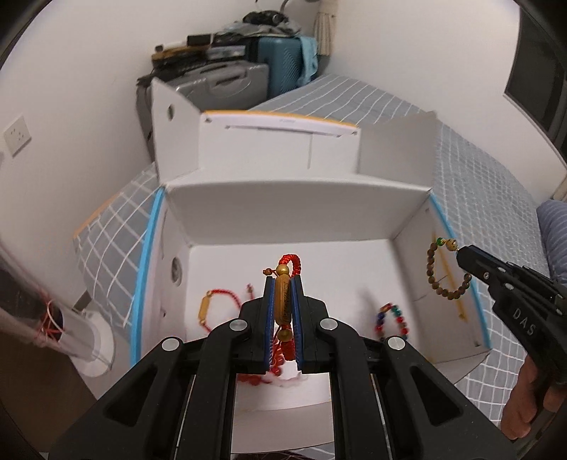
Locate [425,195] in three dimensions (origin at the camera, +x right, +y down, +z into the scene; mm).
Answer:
(197, -50, 248)

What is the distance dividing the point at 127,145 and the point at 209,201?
0.66 m

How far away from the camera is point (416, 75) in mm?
724

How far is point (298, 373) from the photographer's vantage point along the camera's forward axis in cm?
21.1

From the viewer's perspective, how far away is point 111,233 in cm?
28.1

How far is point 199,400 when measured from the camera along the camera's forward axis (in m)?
0.04

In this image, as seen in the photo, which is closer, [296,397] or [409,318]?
[296,397]

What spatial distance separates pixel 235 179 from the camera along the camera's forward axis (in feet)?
0.67

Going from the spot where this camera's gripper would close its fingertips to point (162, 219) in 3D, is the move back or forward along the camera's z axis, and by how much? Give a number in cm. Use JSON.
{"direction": "forward", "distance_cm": 5.5}

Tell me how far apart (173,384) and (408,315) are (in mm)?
313

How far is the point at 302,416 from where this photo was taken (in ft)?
0.59

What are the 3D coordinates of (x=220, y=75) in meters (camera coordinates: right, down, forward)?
(-0.188, -0.483, 0.523)

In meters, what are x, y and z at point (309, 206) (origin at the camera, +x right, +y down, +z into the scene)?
(0.031, -0.029, 0.247)

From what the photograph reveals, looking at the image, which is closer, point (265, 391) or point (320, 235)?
point (265, 391)

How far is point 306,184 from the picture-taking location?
0.715ft

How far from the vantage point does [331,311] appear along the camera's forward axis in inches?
10.21

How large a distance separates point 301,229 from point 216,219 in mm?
110

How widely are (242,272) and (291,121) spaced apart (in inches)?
12.10

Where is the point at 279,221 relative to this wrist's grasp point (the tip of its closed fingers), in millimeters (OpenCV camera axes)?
(-2, -48, 133)

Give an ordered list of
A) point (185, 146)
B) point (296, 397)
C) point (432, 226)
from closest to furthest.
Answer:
1. point (296, 397)
2. point (432, 226)
3. point (185, 146)

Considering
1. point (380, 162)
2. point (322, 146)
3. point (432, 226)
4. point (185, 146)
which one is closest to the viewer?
point (432, 226)

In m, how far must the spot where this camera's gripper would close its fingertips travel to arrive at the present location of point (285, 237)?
0.17

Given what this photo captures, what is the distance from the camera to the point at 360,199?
0.803 ft

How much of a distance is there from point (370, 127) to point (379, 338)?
395 millimetres

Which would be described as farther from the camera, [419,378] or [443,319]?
[443,319]

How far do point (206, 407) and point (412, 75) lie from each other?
128.8 centimetres

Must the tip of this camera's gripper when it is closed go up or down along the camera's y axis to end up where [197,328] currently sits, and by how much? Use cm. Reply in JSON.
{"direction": "down", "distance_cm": 8.0}
